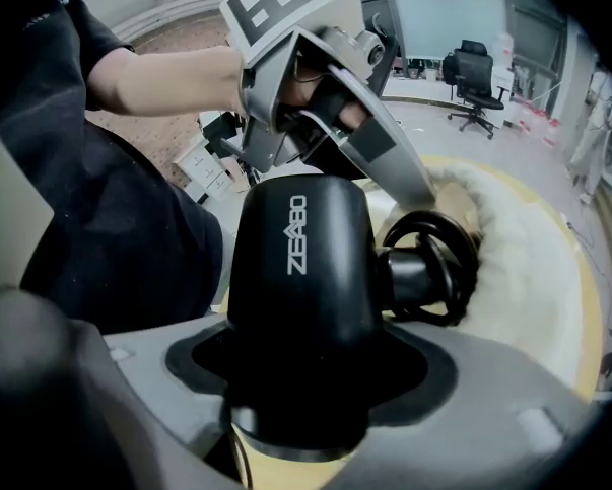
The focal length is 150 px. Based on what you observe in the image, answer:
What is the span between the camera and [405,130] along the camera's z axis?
4.775ft

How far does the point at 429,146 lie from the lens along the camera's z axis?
1.20m

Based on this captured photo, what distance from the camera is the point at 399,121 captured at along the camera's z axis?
5.221 feet

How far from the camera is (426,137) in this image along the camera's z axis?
1274mm

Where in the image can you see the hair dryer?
[297, 271]
